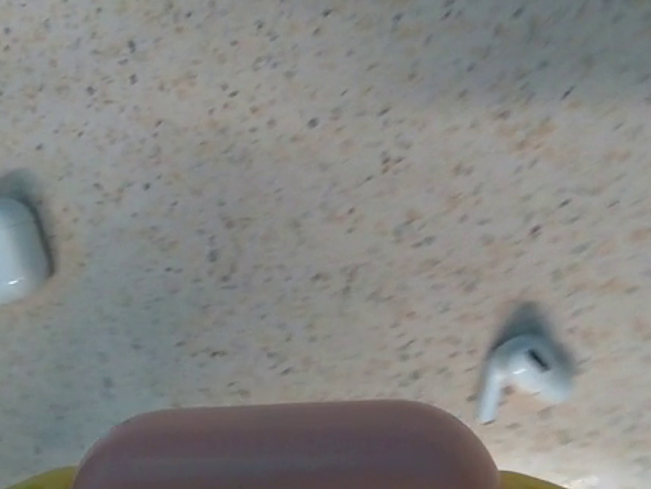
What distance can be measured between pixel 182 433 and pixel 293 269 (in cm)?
14.0

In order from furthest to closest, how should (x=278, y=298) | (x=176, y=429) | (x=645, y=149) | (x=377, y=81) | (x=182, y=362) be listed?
(x=182, y=362) → (x=278, y=298) → (x=377, y=81) → (x=645, y=149) → (x=176, y=429)

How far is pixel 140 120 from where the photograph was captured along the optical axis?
0.744 feet

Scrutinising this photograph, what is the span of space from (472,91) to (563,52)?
2.5cm

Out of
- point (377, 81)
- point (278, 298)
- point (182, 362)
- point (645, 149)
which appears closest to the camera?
point (645, 149)

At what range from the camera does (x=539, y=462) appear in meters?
0.19

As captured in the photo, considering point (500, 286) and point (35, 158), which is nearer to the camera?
point (500, 286)

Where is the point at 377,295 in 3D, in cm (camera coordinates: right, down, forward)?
(1.7, 1.7, 19.9)

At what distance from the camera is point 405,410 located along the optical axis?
74 millimetres

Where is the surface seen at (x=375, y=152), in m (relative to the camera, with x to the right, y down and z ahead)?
(0.016, -0.029, 0.192)

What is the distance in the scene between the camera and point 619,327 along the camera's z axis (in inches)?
6.75

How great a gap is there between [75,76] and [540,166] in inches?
7.03

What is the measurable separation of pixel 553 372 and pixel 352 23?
120 millimetres

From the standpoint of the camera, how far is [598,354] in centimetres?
17.5

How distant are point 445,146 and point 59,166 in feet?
0.53

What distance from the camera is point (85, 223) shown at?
0.25m

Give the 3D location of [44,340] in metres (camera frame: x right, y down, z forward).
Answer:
(-0.132, 0.045, 0.268)

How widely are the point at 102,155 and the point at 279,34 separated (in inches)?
3.55

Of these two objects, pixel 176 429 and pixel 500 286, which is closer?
pixel 176 429

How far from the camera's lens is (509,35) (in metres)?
0.17

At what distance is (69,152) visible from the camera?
0.800 ft

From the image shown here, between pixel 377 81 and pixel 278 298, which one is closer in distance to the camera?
pixel 377 81

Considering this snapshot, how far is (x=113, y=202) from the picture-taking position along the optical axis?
23.8 cm
